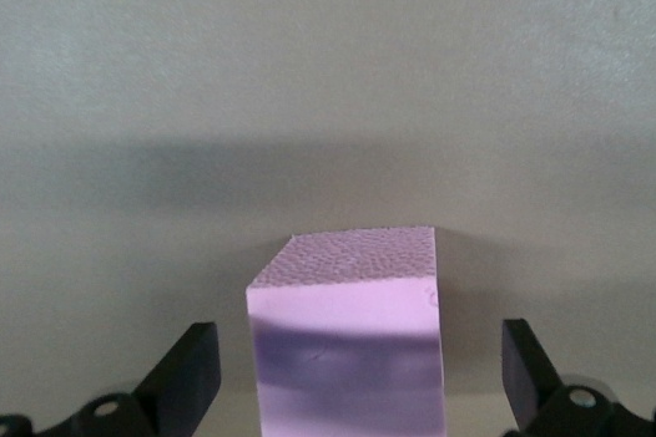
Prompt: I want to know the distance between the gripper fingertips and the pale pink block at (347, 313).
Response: About 3.0 cm.

